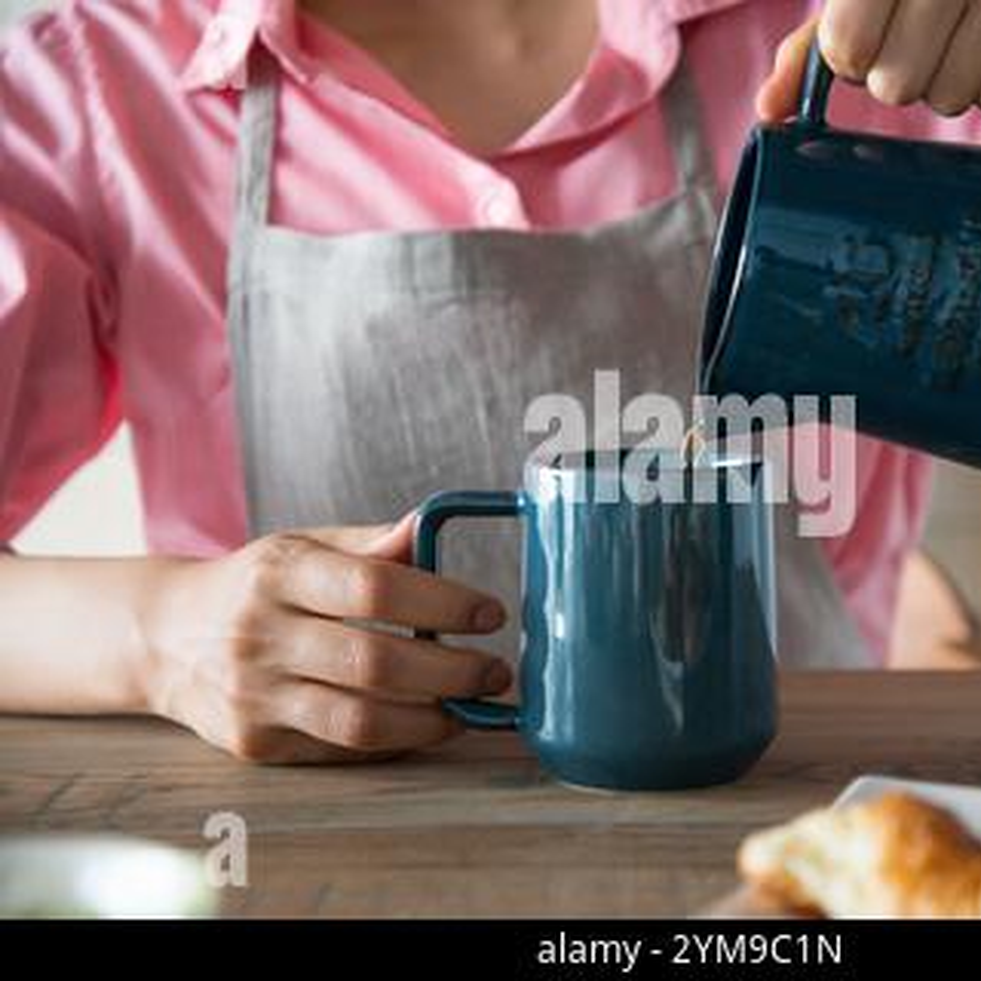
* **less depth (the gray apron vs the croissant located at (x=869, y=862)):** croissant
